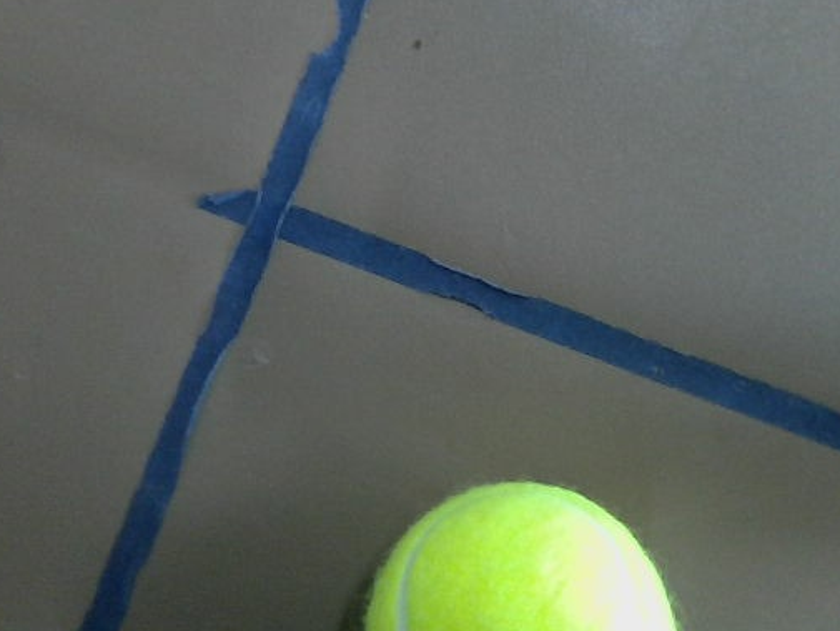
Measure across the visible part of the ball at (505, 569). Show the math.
Real size ≈ 5.9 cm
Endpoints: (381, 569), (654, 569)
Apparent size = 654 − 381 = 273 px
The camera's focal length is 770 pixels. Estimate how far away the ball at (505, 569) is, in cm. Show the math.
Distance from the camera = focal length × real size ÷ apparent size = 770 × 5.9 ÷ 273 = 16.6 cm
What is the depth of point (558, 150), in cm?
21.0
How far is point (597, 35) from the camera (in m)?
0.211
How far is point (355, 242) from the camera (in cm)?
20.9
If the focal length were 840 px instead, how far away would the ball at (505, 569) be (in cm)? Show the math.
Distance from the camera = focal length × real size ÷ apparent size = 840 × 5.9 ÷ 273 = 18.2 cm
